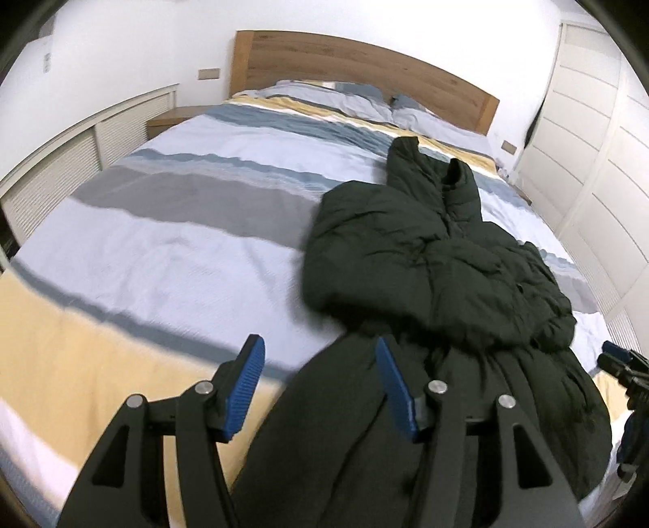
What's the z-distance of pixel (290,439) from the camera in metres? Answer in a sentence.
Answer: The depth at pixel (290,439) is 0.150 meters.
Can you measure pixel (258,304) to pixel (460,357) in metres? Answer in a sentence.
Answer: Pixel (460,357) lies at a distance from pixel (258,304) of about 0.229 meters.
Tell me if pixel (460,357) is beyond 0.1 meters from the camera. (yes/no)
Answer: yes
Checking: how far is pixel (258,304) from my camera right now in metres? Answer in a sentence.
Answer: Pixel (258,304) has a depth from the camera of 0.284 meters.
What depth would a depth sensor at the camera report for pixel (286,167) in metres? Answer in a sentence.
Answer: Pixel (286,167) lies at roughly 0.540 meters from the camera.
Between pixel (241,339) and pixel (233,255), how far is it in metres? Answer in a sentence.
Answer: Going straight from pixel (233,255) to pixel (241,339) covers 0.128 meters.
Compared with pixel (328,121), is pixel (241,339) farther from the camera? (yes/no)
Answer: no
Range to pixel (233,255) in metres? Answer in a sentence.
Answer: In camera coordinates, pixel (233,255) has a depth of 0.324 meters.
